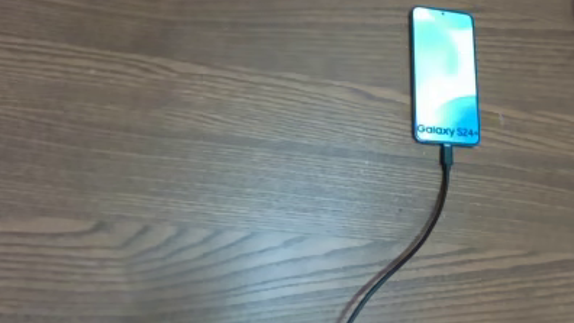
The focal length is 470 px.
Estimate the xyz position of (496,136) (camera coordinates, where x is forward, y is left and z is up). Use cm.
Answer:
(50.4, -23.3, 2.8)

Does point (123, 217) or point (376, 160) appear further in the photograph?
point (376, 160)

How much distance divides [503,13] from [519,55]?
0.055 metres

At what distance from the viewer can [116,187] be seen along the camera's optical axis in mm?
439

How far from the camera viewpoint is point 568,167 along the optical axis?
0.507 metres

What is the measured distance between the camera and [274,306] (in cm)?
42.9

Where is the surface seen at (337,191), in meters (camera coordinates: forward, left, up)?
(0.464, -0.050, -0.031)

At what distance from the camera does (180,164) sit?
452 millimetres

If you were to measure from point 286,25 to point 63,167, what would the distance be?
25.3 centimetres

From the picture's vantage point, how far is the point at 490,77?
52.1 cm

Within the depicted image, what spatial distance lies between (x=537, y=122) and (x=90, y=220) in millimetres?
475

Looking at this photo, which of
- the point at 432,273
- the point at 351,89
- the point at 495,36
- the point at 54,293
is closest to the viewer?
the point at 54,293

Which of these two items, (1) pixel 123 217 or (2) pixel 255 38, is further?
(2) pixel 255 38

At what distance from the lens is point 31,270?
41.3cm

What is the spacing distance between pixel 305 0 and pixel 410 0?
0.122 m

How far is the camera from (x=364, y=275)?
446 millimetres

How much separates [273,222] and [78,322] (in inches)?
7.22

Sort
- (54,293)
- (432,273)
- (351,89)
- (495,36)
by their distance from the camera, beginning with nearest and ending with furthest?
(54,293)
(432,273)
(351,89)
(495,36)

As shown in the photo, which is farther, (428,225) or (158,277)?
(428,225)

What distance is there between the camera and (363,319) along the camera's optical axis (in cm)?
43.5

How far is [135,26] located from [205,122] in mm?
114

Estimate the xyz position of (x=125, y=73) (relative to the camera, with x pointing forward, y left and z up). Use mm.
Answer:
(467, 149, 81)

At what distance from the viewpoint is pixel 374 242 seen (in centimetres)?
45.5
